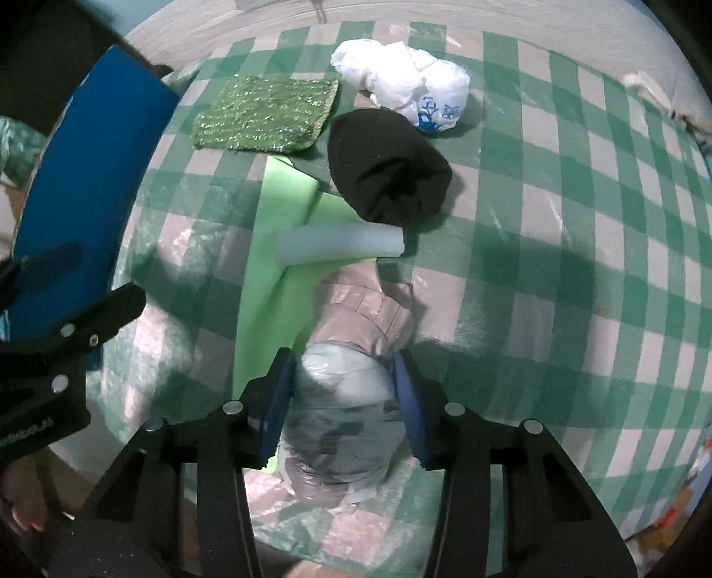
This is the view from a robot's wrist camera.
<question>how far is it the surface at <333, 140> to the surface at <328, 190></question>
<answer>I'd say 35mm.</answer>
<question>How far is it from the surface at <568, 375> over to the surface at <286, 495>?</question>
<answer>It comes to 177mm.</answer>
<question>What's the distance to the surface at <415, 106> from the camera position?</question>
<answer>About 125mm.</answer>
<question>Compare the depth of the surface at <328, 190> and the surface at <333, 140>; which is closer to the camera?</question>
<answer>Closer: the surface at <333, 140></answer>
